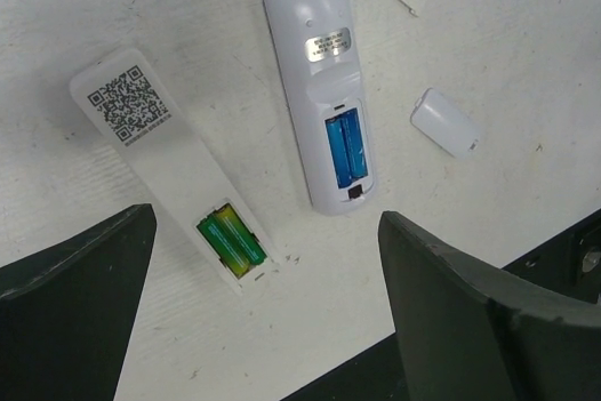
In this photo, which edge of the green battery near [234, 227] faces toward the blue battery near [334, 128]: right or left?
right
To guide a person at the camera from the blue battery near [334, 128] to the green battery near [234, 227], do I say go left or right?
left
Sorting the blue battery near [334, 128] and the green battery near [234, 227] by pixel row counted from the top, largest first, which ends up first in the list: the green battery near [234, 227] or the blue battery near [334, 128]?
the green battery
